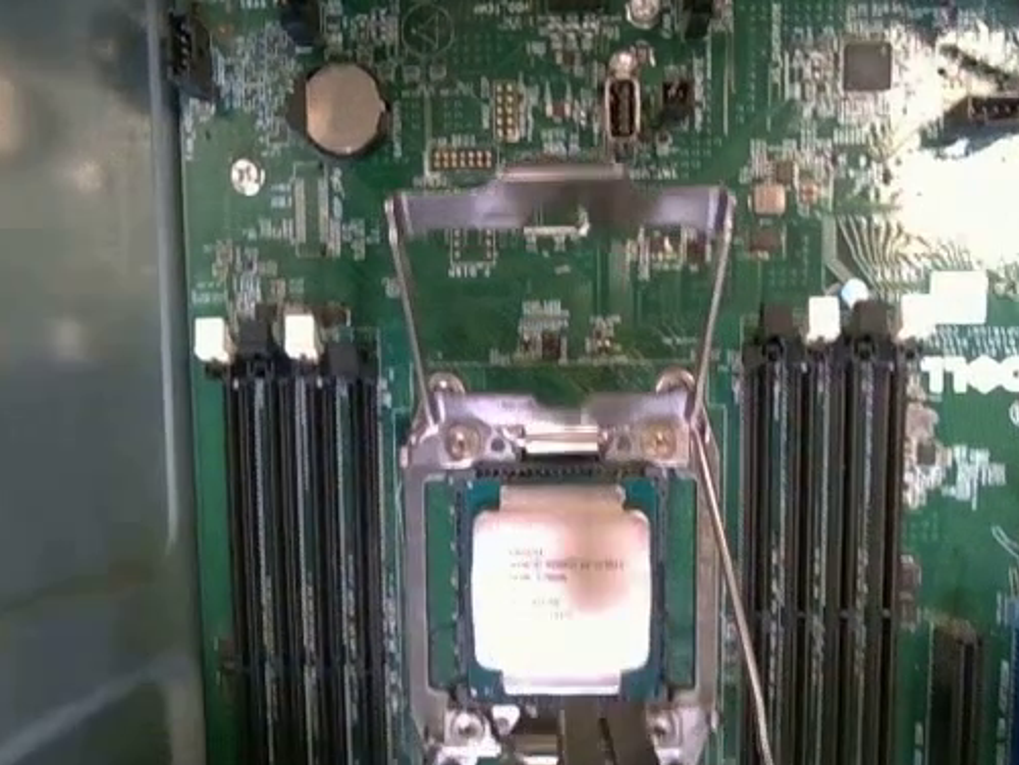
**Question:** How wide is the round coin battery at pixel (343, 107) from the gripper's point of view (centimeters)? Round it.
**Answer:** The real-world width of the round coin battery at pixel (343, 107) is close to 2 cm.

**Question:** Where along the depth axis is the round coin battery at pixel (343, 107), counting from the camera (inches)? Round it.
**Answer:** The round coin battery at pixel (343, 107) appears at a camera distance of 7 in.

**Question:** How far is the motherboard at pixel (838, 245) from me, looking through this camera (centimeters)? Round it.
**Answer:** Along the camera's viewing axis, the motherboard at pixel (838, 245) is 19 cm out.

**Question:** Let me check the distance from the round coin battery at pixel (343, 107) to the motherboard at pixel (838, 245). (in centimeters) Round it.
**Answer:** The distance from the round coin battery at pixel (343, 107) to the motherboard at pixel (838, 245) is 12 cm.

